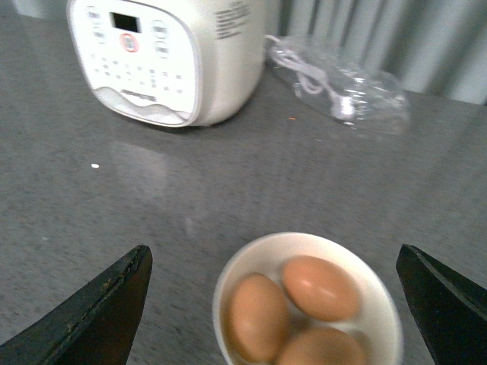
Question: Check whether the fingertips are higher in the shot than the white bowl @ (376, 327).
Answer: Yes.

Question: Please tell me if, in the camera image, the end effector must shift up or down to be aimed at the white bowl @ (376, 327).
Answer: For the fingers to point right at the white bowl, the wrist-cam view says move down.

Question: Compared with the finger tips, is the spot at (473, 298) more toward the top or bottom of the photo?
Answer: The spot at (473, 298) is nearer the bottom of the photo than the finger tips.

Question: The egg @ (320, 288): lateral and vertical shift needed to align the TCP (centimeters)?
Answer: To center the egg @ (320, 288) on the tool axis, the gripper moves 4.6cm right and 9.8cm down.

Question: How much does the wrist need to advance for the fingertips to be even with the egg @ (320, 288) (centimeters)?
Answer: The forward offset of the egg @ (320, 288) from the gripper's fingertips along the tool axis is 7.2cm.

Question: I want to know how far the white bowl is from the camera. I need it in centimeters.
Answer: The z-distance from the camera to the white bowl is 20.0cm.

